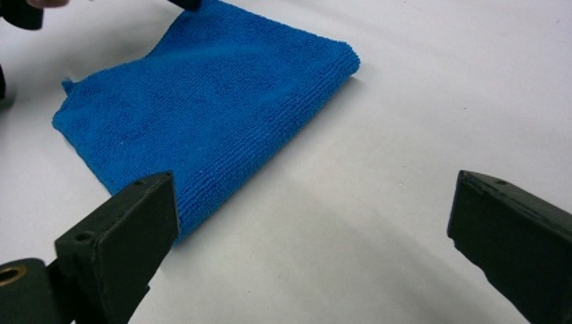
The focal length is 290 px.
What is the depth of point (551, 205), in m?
0.068
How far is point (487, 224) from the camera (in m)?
0.076
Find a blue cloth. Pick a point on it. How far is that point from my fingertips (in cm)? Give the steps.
Where the fingertips would meet: at (308, 179), depth ≈ 11.2 cm
Blue cloth: at (193, 111), depth ≈ 18.0 cm
Ahead = object depth − fingertip depth = 18.0 − 11.2 = 6.8 cm
Right of the fingertips ≈ -6.5 cm
Down from the fingertips ≈ -3.8 cm
Total distance = √(ahead² + right² + down²) = √(6.8² + (-6.5)² + (-3.8)²) = 10.1 cm
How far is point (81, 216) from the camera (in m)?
0.170
